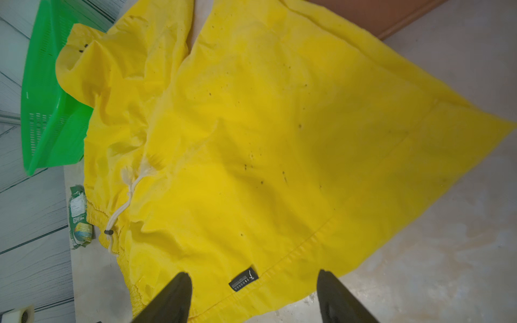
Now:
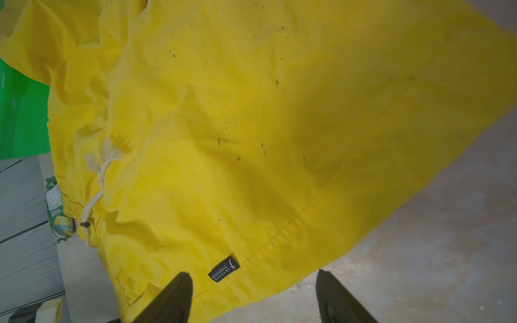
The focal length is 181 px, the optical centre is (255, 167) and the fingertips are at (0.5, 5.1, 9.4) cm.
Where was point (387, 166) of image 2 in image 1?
[389, 198]
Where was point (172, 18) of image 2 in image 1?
[212, 66]
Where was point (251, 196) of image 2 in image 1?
[273, 215]
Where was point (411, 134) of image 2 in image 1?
[408, 174]
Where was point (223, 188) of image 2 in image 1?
[249, 207]
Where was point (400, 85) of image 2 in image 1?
[397, 137]
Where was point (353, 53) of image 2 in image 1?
[362, 109]
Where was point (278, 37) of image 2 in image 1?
[301, 92]
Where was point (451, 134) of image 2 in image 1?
[438, 176]
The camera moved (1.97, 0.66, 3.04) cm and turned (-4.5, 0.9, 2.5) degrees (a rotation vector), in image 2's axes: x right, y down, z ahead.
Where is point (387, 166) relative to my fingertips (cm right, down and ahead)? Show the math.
In image 1: (389, 198)
Lens distortion: small, but non-square pixels can throw off triangulation
Estimated depth ≈ 11.0 cm
Right of the camera = (x - centre x) * depth / focal length = (387 - 255) * 11.0 / 181 = 8.0 cm
Down from the camera = (y - centre y) * depth / focal length = (166 - 167) * 11.0 / 181 = -0.1 cm
From the fingertips = (right, down, depth) - fingertips = (8.0, -0.1, 11.0) - (0.5, 5.1, 9.4) = (7.5, -5.2, 1.6) cm
Between the fingers? no
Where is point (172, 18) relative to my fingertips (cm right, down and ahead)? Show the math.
In image 1: (212, 66)
Lens distortion: small
Corrected for the turn = (212, 66) rotated by (4.5, -0.9, -2.5) degrees = (202, 48)
Shift in x = 202 - 172 = 30 px
Pixels from centre = 202 - 255 = -53 px
Depth = (focal length * move right - pixels from centre * move ahead) / shift = (181 * 1.97 - (-53) * 3.04) / 30 = (356.57 - (-161.12)) / 30 = 517.69 / 30 = 17.3 cm
Right of the camera ≈ -7.9 cm
Down from the camera ≈ -13.3 cm
From the fingertips = (right, down, depth) - fingertips = (-7.9, -13.3, 17.3) - (0.5, 5.1, 9.4) = (-8.4, -18.4, 7.9) cm
Between the fingers? no
